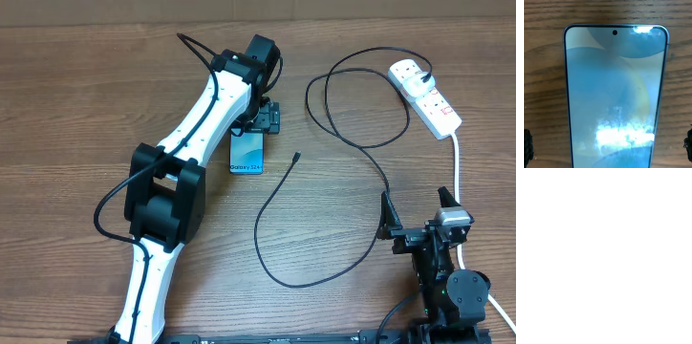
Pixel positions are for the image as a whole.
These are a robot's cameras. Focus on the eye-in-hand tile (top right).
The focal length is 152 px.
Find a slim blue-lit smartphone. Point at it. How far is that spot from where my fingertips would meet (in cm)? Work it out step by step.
Where the fingertips would meet: at (603, 137), depth ≈ 9.5 cm
Slim blue-lit smartphone: at (614, 93), depth ≈ 12.0 cm
Ahead = object depth − fingertip depth = 12.0 − 9.5 = 2.5 cm
Right of the fingertips ≈ 0.8 cm
Down from the fingertips ≈ -2.6 cm
Straight-line distance = √(ahead² + right² + down²) = √(2.5² + 0.8² + (-2.6)²) = 3.7 cm
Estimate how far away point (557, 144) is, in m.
0.15
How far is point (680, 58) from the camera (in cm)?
11.8
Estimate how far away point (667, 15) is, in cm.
10.9
